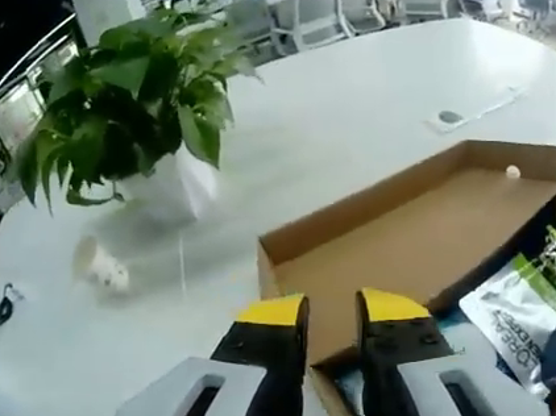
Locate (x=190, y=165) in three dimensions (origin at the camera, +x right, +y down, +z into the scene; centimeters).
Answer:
(-12.6, -5.8, 38.3)

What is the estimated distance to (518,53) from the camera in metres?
0.499

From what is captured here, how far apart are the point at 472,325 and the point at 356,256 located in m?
0.134

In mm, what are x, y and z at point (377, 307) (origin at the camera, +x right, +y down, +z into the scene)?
(36, 38, 96)

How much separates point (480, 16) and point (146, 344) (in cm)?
369.5

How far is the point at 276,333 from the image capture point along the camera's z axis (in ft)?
0.281

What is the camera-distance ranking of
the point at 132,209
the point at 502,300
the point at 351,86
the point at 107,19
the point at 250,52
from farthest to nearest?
the point at 107,19
the point at 250,52
the point at 351,86
the point at 132,209
the point at 502,300

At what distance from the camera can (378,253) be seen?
256mm

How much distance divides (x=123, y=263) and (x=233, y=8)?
2804 millimetres

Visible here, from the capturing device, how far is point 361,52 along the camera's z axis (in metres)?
0.709

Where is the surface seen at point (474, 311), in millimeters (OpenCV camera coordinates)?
(147, 87, 168)

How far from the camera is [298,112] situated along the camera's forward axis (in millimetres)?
554

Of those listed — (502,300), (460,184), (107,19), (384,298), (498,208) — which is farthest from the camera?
(107,19)

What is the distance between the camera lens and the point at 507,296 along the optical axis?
0.161 m

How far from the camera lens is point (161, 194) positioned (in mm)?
373

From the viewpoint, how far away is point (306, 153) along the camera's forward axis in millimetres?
458

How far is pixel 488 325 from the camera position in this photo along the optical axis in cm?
15.5

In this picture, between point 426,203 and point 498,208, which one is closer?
point 498,208

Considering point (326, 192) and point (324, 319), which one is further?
point (326, 192)

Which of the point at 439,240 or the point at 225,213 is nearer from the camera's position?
the point at 439,240

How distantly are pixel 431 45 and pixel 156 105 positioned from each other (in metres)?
0.784

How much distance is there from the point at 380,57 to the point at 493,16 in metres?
3.103

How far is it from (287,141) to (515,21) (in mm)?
4727
